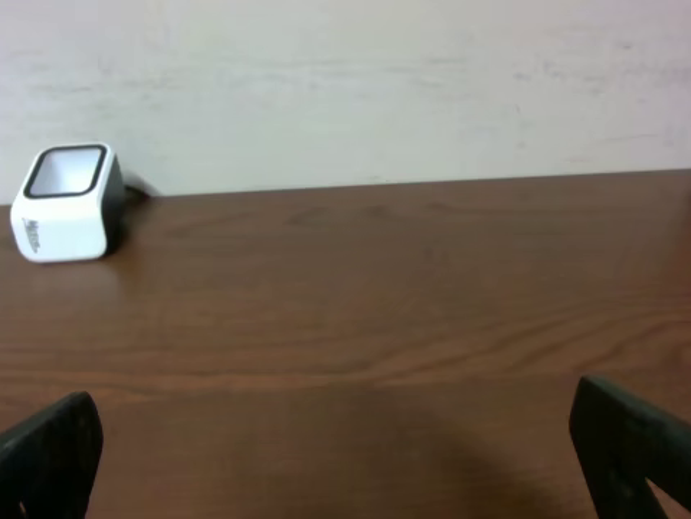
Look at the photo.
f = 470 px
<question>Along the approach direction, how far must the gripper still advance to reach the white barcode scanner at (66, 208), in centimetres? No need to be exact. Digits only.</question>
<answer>34</answer>
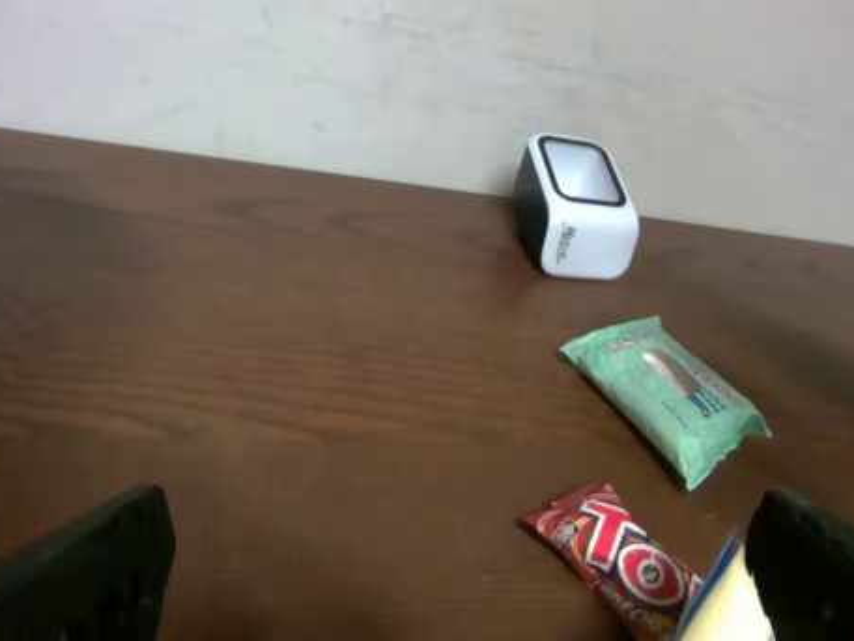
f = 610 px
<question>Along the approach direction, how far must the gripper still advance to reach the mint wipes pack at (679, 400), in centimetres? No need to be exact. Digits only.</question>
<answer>23</answer>
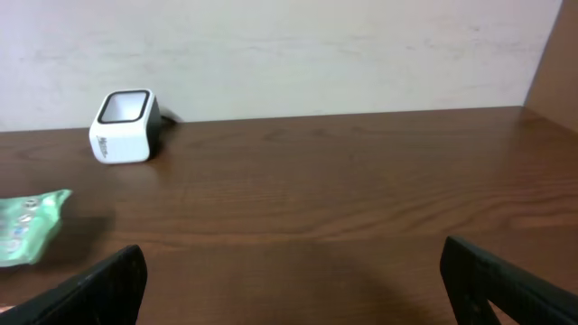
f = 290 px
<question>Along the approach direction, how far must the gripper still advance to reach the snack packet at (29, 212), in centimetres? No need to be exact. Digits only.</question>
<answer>15</answer>
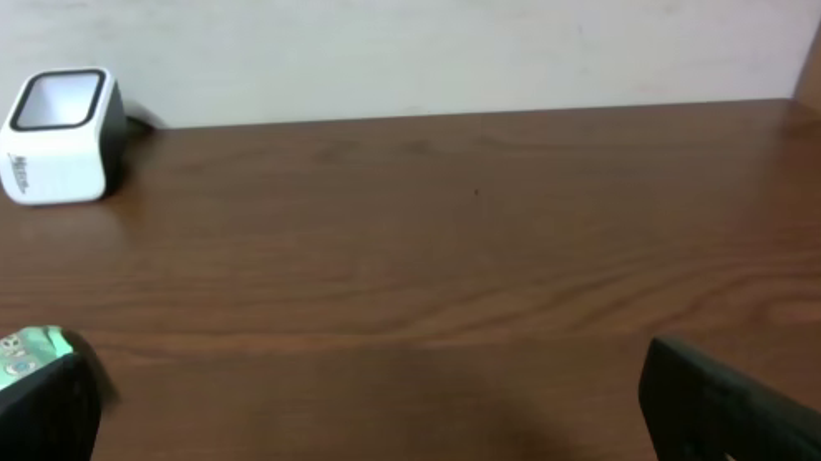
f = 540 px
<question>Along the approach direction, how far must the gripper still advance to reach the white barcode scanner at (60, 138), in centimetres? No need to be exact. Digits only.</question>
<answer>34</answer>
